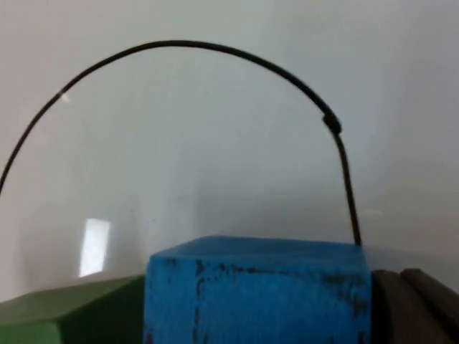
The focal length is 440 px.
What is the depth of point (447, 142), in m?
0.14
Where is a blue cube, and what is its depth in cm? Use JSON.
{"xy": [217, 289], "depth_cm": 10.2}
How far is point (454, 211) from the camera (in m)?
0.14
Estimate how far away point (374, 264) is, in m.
0.14
